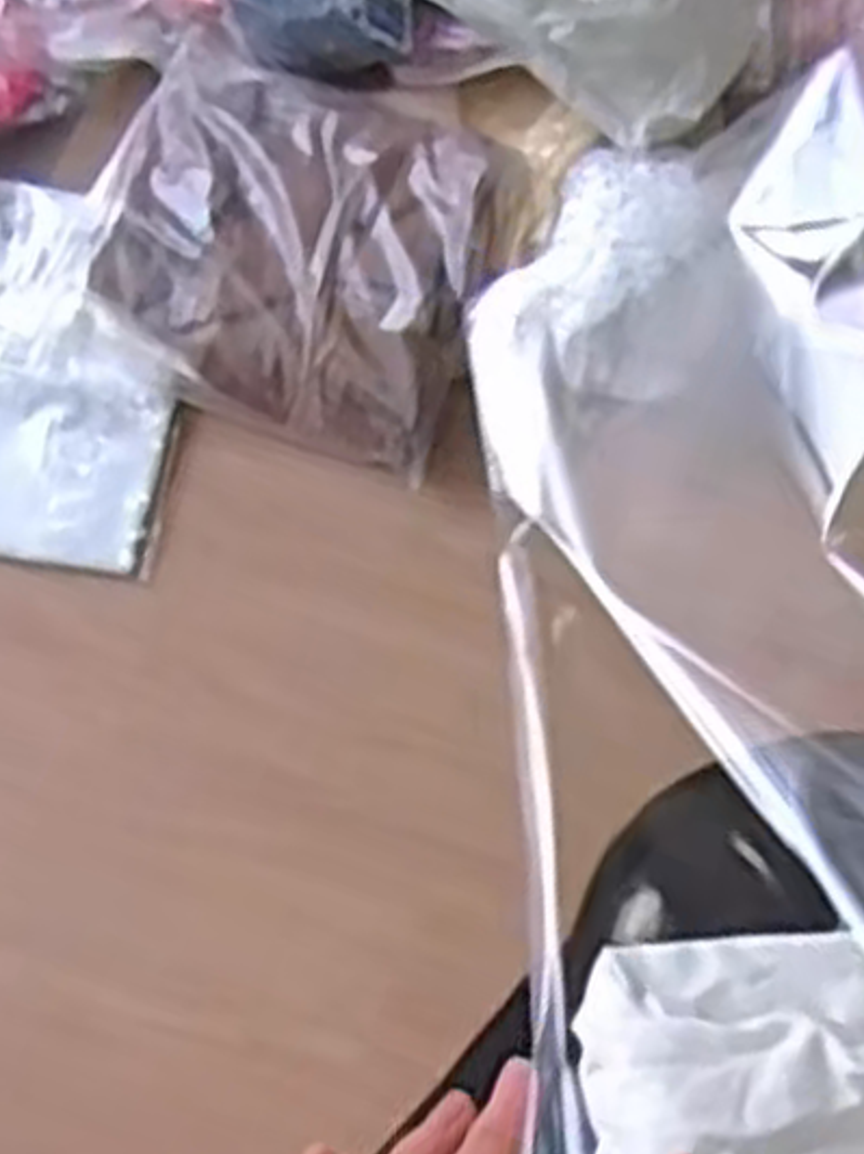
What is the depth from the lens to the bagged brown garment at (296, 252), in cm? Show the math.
Edges: (87, 197), (460, 338)
Real size parallel to the image plane ≈ 26.1 cm
Size in the image = √((460 - 87)² + (338 - 197)²) = 399 px
Focal length ≈ 1650 px
Depth = focal length × real size / size in the image = 1650 × 26.1 / 399 = 107.9 cm
